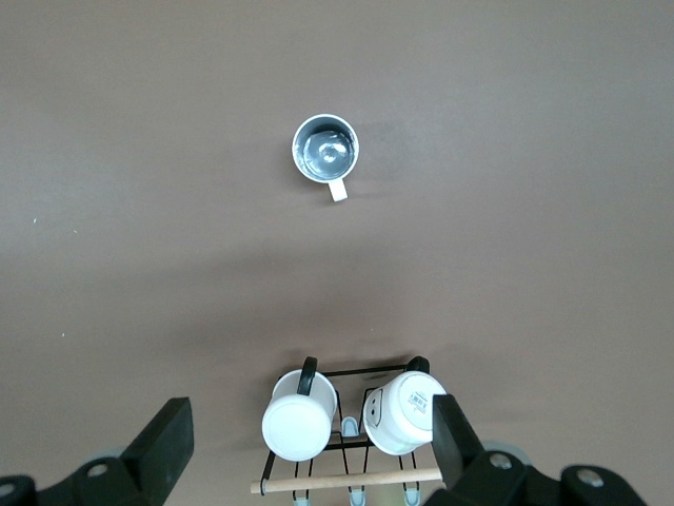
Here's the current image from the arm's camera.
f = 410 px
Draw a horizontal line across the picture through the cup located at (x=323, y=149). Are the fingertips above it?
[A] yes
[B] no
B
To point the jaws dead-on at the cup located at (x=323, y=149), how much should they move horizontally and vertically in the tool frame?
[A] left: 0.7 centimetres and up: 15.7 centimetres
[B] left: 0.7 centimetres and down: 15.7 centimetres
A
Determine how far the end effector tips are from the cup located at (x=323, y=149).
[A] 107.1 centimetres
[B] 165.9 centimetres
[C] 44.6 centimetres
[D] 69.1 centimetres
C
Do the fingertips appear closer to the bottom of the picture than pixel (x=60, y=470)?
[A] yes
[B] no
B
